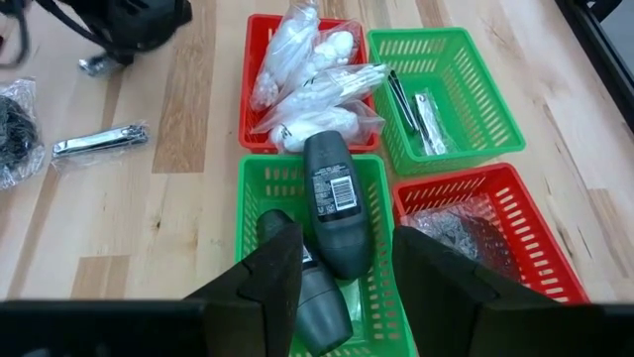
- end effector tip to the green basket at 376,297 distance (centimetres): 16.0
